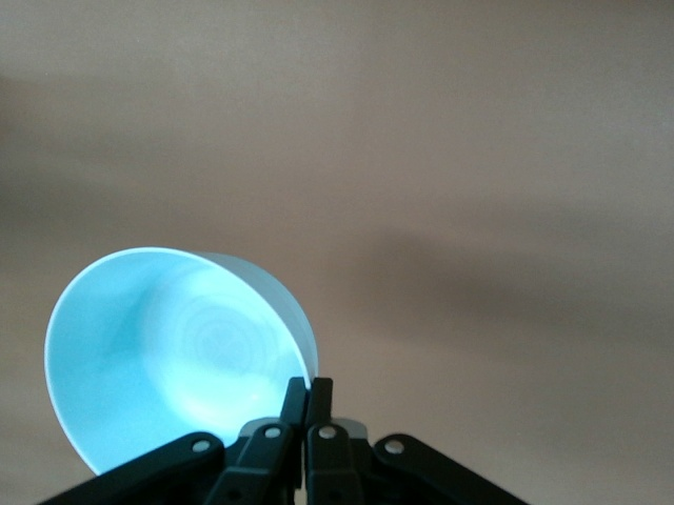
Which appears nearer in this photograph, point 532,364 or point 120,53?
point 120,53

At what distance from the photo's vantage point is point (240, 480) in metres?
0.091

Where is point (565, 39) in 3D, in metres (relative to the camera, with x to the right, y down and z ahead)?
(0.209, -0.200, 0.374)

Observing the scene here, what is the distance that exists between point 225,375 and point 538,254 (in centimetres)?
36.5

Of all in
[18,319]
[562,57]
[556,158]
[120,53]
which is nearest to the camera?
[562,57]

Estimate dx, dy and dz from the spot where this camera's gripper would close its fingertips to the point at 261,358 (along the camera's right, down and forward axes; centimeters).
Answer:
(-2.7, -0.9, 3.6)

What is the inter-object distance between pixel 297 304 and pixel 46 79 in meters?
0.476

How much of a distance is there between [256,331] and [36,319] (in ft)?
1.763

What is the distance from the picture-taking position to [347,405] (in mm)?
537

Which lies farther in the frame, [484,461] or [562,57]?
[484,461]

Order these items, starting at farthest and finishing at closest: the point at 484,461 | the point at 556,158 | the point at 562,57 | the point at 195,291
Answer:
the point at 484,461 → the point at 556,158 → the point at 562,57 → the point at 195,291

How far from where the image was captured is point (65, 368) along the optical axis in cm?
17.2

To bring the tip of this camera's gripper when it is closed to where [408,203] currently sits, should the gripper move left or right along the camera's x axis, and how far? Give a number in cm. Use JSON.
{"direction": "right", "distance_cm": 8.5}

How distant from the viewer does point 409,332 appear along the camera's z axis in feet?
1.609

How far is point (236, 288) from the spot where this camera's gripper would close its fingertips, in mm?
66

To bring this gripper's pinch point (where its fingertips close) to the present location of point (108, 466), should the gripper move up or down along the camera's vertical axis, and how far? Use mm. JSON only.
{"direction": "down", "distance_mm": 30}

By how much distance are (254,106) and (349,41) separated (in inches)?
4.66

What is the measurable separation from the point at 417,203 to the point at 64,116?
41.8 cm

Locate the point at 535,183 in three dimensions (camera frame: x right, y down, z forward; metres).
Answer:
(0.201, -0.073, 0.417)

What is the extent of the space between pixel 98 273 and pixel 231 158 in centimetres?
31.2

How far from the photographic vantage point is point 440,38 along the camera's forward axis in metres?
0.389

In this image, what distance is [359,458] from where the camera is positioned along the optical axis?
4.46 inches

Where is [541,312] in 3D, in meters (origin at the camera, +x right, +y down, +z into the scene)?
(0.229, 0.067, 0.458)

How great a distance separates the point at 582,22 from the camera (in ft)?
1.209

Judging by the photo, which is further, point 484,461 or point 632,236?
point 484,461

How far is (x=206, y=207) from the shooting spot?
478 millimetres

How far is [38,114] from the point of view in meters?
0.473
